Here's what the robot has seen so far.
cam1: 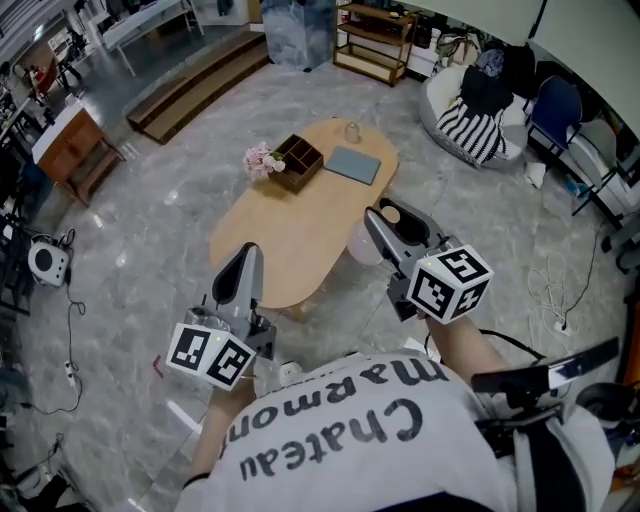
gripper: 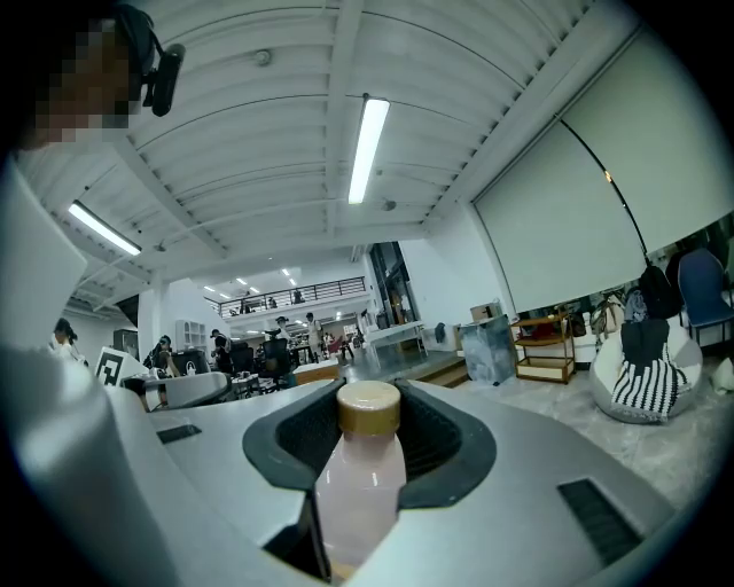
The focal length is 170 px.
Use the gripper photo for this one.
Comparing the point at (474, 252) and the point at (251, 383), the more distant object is the point at (474, 252).
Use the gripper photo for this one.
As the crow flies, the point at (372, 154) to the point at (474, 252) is 6.8 feet.
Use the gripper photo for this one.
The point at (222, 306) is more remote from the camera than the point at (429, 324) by 3.7 feet.
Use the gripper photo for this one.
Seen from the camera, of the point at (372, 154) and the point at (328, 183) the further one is the point at (328, 183).
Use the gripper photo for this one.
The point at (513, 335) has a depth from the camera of 6.2 feet.
